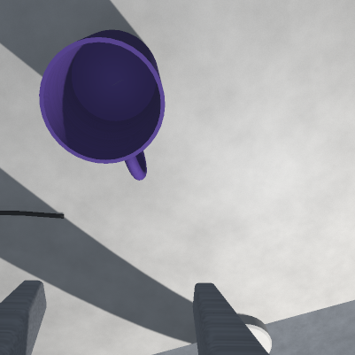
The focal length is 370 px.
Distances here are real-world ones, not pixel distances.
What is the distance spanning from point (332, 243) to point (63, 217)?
329 mm

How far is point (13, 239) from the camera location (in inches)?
16.71

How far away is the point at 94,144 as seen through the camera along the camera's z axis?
30.1cm

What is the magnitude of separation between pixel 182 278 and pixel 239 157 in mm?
175

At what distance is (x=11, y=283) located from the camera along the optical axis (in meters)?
0.451

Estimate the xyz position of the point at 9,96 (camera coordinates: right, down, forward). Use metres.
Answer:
(-0.167, -0.081, 0.358)

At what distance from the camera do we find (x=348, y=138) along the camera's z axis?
40.8 cm

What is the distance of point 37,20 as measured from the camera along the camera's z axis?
0.335 meters

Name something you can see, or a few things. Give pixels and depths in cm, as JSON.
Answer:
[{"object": "mug", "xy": [104, 99], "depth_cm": 36.4}]

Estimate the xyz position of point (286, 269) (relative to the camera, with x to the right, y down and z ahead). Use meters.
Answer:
(0.139, 0.119, 0.475)

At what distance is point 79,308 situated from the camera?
47.5 cm

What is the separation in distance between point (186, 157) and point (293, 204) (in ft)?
0.462

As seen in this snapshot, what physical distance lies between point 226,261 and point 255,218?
69 millimetres

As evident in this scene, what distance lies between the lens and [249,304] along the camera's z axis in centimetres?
49.5

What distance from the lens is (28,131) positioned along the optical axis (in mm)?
374
